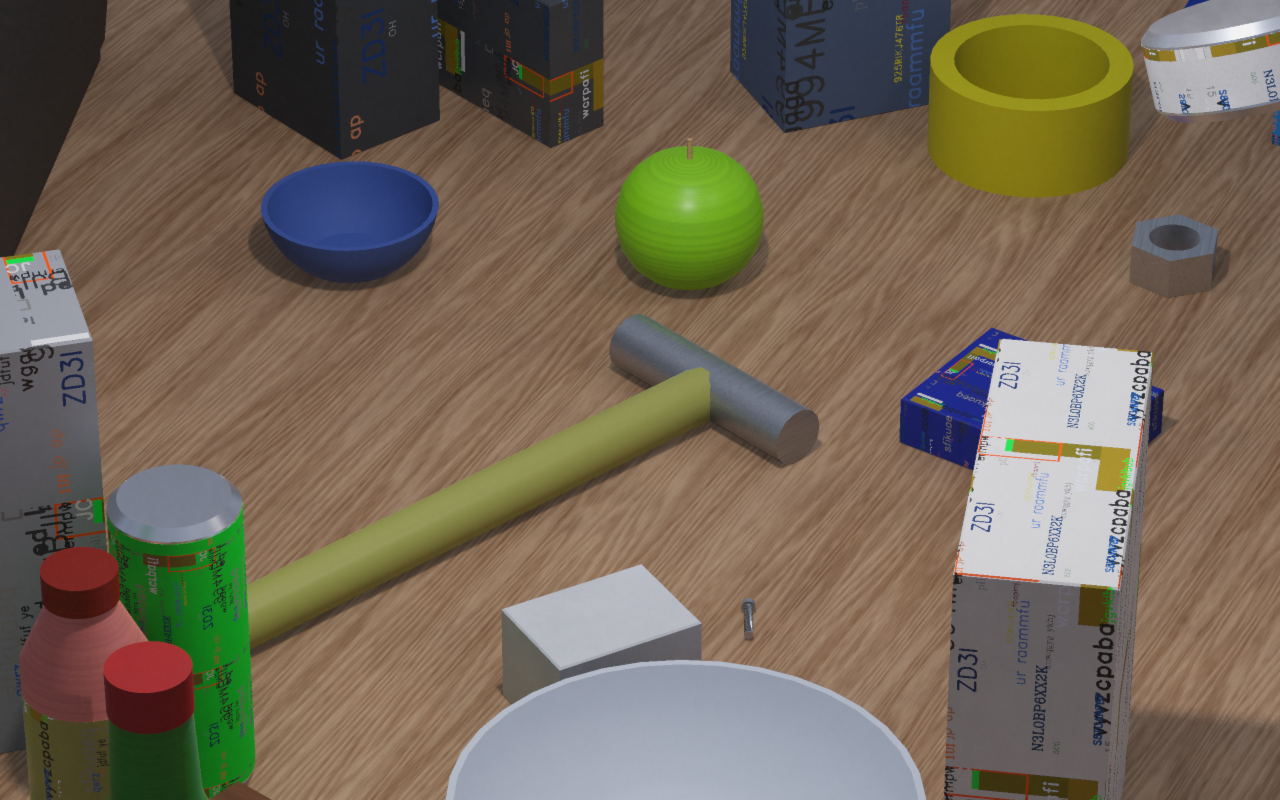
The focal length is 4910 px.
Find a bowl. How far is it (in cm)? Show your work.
Location: (350, 219)
Edges: (264, 222), (434, 222)
Apparent size = 434 - 264 = 170 px
Actual size ≈ 8.2 cm
Distance from the camera = focal length · actual size / apparent size = 4910 · 8.2 / 170 = 236.8 cm
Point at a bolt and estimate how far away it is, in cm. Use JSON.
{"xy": [748, 616], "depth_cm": 207.3}
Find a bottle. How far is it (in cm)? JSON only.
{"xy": [72, 674], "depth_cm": 187.6}
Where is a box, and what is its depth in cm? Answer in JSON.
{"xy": [1049, 577], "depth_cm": 176.1}
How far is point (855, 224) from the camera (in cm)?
236.0
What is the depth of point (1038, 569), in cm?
176.6
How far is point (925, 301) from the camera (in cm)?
230.0
